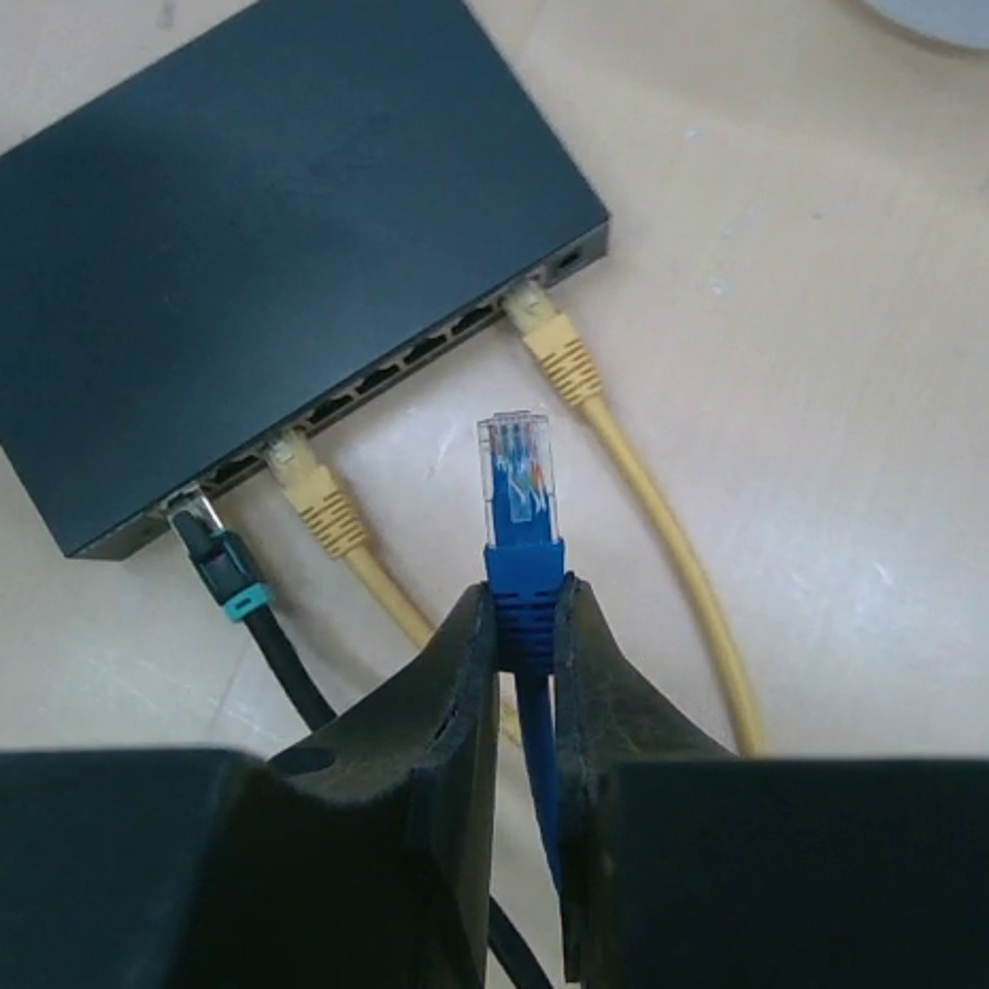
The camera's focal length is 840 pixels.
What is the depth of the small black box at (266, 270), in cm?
21.1
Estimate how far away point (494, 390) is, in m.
0.227
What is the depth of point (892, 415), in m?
0.226
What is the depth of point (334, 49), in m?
0.211
